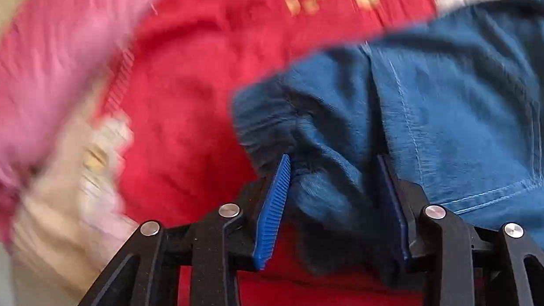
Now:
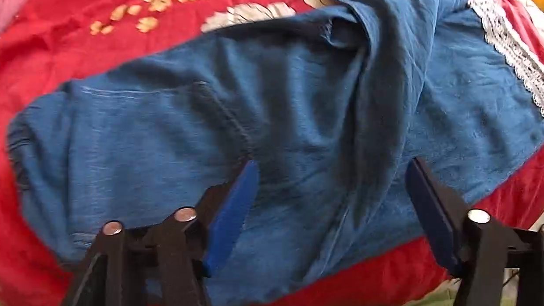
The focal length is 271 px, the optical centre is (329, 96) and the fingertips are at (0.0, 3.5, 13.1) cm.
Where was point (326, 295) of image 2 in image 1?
out of view
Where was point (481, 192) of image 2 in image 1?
out of view
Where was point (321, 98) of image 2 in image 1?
out of view
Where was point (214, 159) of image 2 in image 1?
[509, 122]
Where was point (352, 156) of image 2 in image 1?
out of view
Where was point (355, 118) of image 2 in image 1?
out of view
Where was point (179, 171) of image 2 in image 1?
[485, 135]
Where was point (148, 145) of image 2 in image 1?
[452, 109]
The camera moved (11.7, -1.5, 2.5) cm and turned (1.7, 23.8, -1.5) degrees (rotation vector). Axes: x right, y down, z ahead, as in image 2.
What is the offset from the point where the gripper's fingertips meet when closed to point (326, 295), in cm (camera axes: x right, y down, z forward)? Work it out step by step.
Same point in image 1: out of view, so can't triangulate
Estimated depth ≈ 14.2 cm
Right of the camera ≈ -0.2 cm
Down from the camera ≈ 13.1 cm
From the fingertips = (right, down, depth) - fingertips = (-0.2, 13.1, 14.2) - (0.0, 3.5, 13.1) = (-0.2, 9.6, 1.1) cm
Between the fingers? no
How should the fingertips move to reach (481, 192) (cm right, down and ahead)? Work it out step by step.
Same point in image 1: out of view, so can't triangulate
Estimated depth ≈ 17.6 cm
Right of the camera ≈ 11.8 cm
Down from the camera ≈ 7.5 cm
From the fingertips = (right, down, depth) - fingertips = (11.8, 7.5, 17.6) - (0.0, 3.5, 13.1) = (11.8, 4.0, 4.5) cm
Between the fingers? no
